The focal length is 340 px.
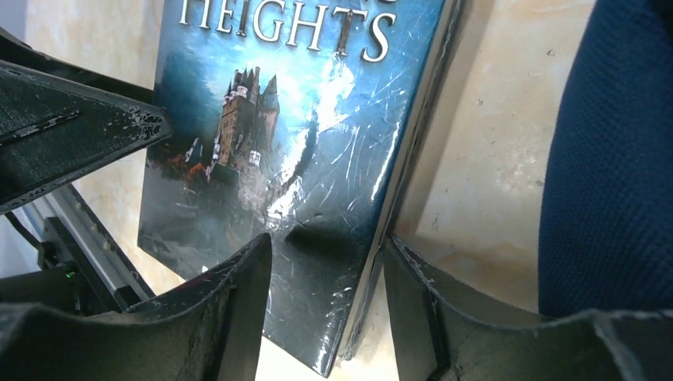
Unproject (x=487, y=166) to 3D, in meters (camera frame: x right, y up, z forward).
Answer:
(0.055, 0.010, 0.125)

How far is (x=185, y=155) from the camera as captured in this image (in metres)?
0.183

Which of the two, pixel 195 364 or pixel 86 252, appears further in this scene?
pixel 86 252

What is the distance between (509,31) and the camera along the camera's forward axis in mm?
117

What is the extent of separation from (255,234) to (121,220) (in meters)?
0.200

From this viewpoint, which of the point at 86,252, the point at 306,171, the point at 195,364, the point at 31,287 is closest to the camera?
the point at 195,364

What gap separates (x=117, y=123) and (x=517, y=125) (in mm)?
162

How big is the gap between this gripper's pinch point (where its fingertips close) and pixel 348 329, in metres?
0.042

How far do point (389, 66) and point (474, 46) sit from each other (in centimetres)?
3.2

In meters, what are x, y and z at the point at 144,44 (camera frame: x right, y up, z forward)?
(-0.143, 0.111, 0.253)

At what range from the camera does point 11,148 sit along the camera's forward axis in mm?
136

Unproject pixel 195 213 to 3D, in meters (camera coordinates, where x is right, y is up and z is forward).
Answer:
(-0.076, -0.011, 0.183)

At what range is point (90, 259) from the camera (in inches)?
13.21

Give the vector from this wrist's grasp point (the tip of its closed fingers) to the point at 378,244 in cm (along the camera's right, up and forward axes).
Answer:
(2.2, -0.1, -0.3)

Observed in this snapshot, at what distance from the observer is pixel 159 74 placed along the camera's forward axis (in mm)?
185

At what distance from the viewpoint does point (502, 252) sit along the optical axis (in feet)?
0.407

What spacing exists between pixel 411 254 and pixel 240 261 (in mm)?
56

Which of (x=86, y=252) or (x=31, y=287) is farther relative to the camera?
(x=86, y=252)

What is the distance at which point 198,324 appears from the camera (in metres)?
0.066

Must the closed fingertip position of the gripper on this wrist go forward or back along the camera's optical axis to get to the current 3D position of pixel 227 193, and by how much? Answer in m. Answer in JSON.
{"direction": "forward", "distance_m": 0.021}

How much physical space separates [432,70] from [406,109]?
0.056 ft

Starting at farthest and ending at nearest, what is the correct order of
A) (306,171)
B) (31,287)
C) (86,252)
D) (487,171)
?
(86,252) > (31,287) > (306,171) > (487,171)

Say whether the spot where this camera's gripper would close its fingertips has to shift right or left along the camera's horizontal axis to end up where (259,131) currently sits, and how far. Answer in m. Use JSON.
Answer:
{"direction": "left", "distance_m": 0.031}

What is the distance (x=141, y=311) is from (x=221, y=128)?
11.6 cm

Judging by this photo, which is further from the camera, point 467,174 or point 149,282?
point 149,282

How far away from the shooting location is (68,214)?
0.367m

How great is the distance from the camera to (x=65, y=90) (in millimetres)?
138
